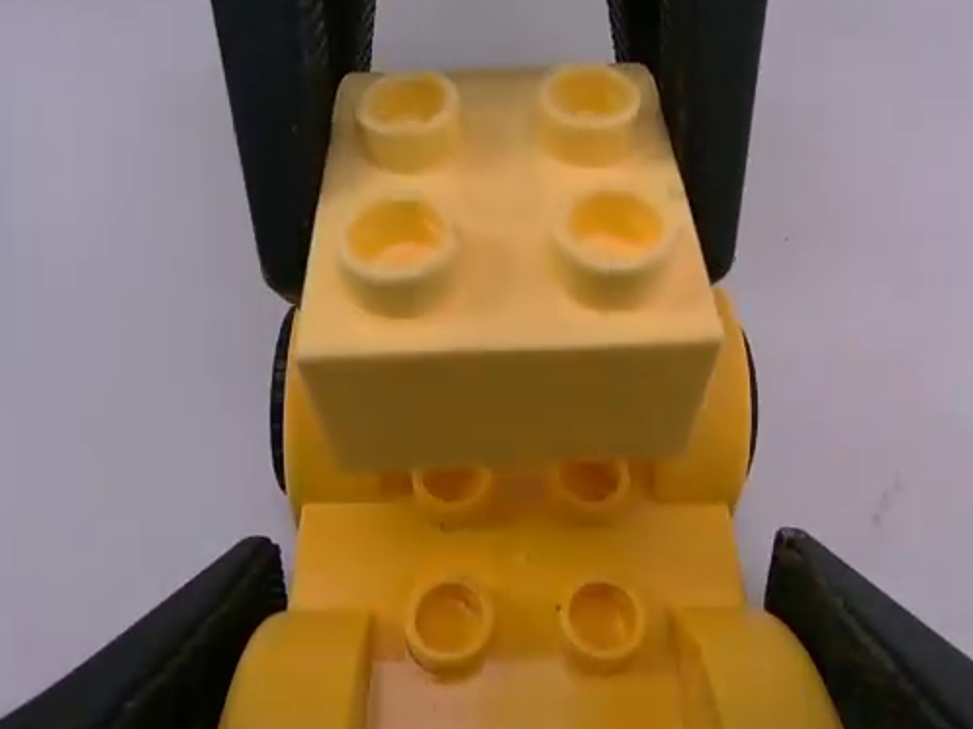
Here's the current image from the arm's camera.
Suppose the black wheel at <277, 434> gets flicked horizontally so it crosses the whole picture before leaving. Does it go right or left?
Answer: right
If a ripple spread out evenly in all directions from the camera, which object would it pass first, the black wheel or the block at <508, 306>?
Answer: the block
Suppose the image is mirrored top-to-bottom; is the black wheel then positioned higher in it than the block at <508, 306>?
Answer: yes
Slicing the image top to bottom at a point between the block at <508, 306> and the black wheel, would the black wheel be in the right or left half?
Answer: left
